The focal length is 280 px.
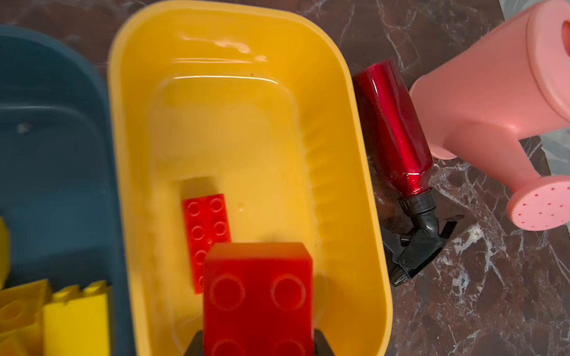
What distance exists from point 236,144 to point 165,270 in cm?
11.0

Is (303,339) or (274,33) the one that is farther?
(274,33)

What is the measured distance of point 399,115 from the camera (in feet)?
0.864

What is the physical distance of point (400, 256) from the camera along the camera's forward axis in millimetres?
268

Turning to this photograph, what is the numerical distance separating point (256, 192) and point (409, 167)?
0.141m

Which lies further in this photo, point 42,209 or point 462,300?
point 462,300

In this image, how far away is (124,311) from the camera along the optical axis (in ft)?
0.596

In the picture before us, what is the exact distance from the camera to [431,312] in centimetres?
29.6

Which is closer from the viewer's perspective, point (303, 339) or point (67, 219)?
point (303, 339)

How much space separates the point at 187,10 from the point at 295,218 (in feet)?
0.548

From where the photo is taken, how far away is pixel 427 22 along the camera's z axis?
1.203 feet

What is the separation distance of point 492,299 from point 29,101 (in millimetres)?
471

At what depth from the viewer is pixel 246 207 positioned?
0.231m

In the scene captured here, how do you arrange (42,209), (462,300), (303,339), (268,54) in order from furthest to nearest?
(462,300) → (268,54) → (42,209) → (303,339)

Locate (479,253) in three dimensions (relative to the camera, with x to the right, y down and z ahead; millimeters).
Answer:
(220, 81, 338)

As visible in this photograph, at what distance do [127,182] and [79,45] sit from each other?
5.45 inches

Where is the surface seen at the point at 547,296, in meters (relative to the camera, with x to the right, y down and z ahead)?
(0.324, 0.139, 0.373)

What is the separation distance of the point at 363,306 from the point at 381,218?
0.098m

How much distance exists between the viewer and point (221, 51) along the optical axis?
212 millimetres

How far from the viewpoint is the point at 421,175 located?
0.267m

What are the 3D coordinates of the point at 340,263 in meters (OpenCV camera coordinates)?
(0.046, 0.068, 0.240)

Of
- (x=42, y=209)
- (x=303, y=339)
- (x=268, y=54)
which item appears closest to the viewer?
(x=303, y=339)

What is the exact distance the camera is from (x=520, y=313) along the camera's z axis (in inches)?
13.70
